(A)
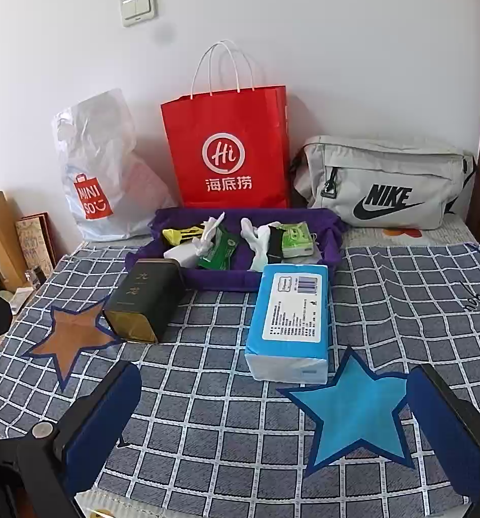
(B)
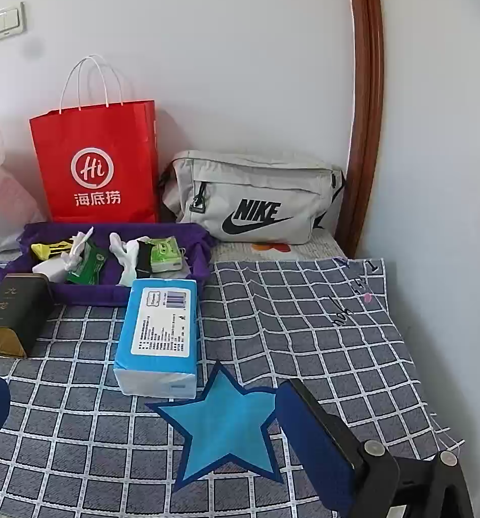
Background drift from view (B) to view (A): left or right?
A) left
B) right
B
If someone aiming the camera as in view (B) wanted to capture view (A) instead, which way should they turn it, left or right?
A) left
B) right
A
